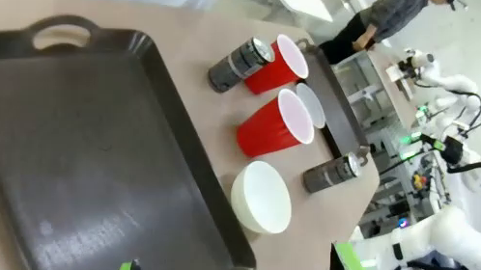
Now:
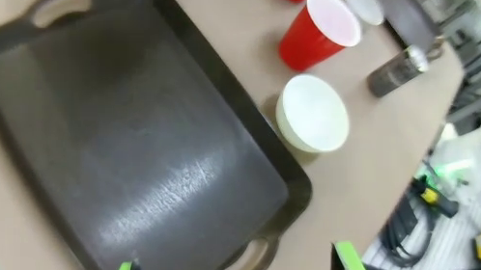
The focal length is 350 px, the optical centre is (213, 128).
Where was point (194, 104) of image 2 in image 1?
[163, 167]
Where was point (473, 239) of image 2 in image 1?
out of view
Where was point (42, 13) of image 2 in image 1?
[43, 35]
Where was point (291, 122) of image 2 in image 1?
[247, 202]
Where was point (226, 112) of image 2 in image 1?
[189, 181]
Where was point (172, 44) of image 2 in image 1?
[152, 105]
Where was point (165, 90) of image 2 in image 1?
[140, 147]
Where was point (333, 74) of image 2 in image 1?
[277, 165]
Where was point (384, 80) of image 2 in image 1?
[320, 178]
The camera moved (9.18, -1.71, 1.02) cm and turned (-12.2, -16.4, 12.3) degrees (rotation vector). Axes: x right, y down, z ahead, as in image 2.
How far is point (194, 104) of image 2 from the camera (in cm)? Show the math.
Same point in image 1: (163, 167)
Lens distortion: small
Without the rotation = (163, 167) rotated by (12.2, 16.4, -12.3) degrees = (265, 91)
Parallax in x = 265 − 194 = 71 px
Pixels from centre = 265 − 213 = 52 px
Depth = (focal length × move right − pixels from centre × move ahead) / parallax = (350 × 9.18 − 52 × 1.02) / 71 = (3213 − 53.04) / 71 = 3159.96 / 71 = 44.5 cm
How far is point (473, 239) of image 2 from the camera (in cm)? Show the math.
Same point in image 1: out of view, so can't triangulate
Estimated depth ≈ 87.2 cm
